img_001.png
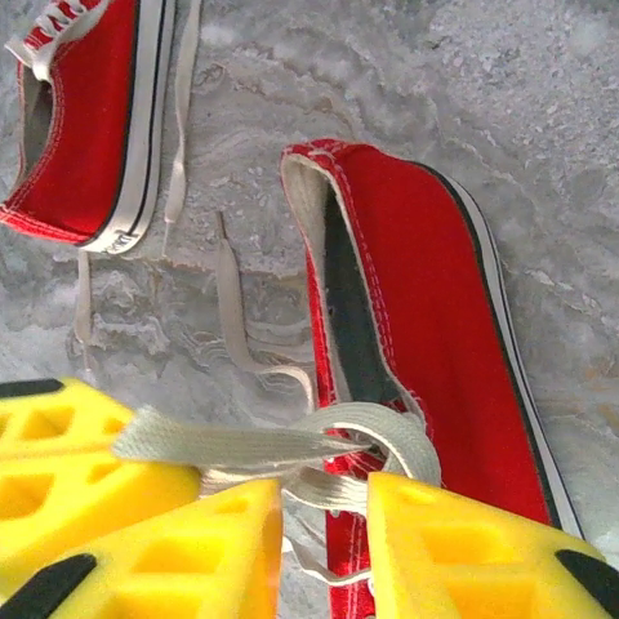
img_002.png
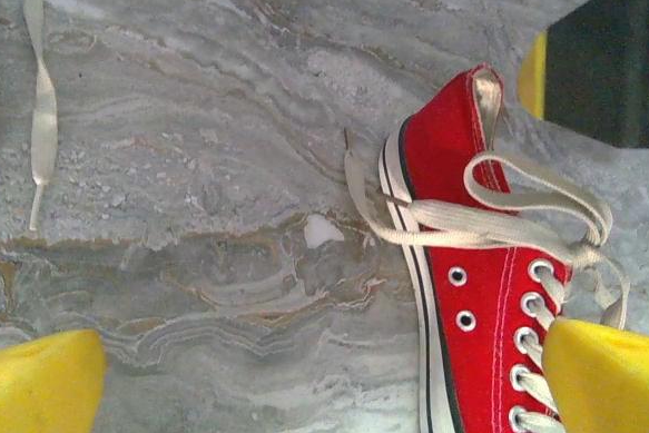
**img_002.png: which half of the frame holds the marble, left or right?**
left

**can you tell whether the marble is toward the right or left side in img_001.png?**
right

